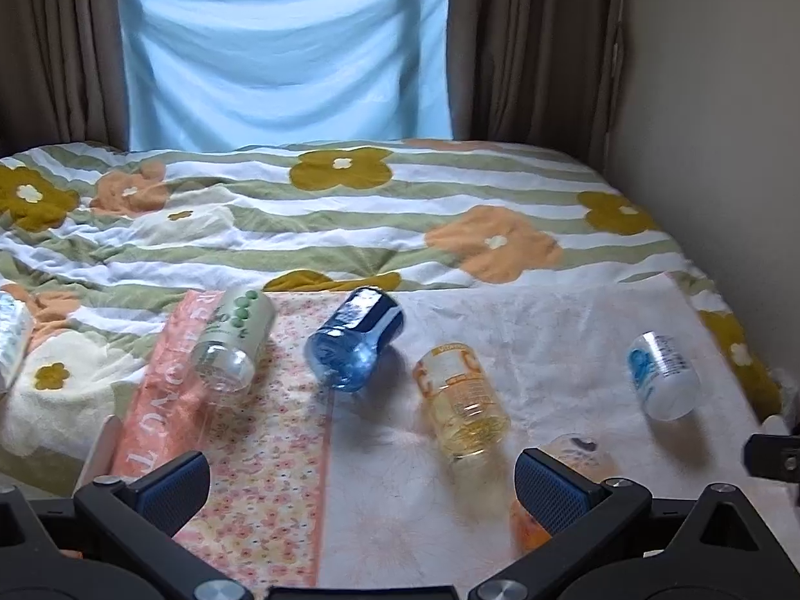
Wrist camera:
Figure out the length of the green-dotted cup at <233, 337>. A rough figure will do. ~10 cm
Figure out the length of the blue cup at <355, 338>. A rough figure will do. ~10 cm
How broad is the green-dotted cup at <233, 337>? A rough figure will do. ~6 cm
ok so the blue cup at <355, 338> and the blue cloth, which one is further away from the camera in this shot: the blue cloth
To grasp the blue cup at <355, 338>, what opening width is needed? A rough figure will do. ~6 cm
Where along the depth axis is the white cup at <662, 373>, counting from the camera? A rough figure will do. ~37 cm
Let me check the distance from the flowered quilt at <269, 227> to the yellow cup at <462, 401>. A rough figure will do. ~76 cm
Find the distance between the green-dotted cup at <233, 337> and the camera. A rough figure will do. ~41 cm
